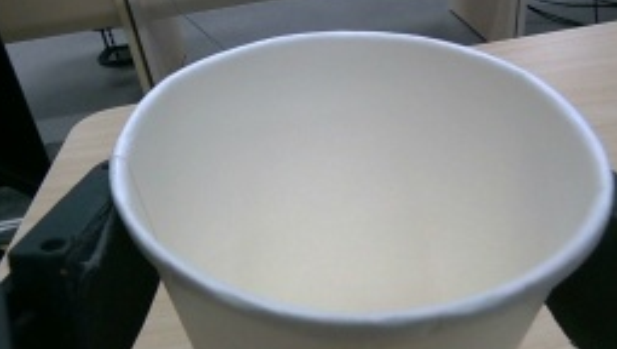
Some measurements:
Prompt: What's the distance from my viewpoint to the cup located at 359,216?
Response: 11.3 centimetres.

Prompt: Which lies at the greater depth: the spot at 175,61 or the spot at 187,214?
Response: The spot at 175,61.

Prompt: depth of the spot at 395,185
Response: 10.5 centimetres.

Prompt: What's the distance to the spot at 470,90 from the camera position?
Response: 8.9 centimetres.

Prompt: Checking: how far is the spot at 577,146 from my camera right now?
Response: 7.4 centimetres.

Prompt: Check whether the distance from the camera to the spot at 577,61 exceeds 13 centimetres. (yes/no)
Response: Yes.

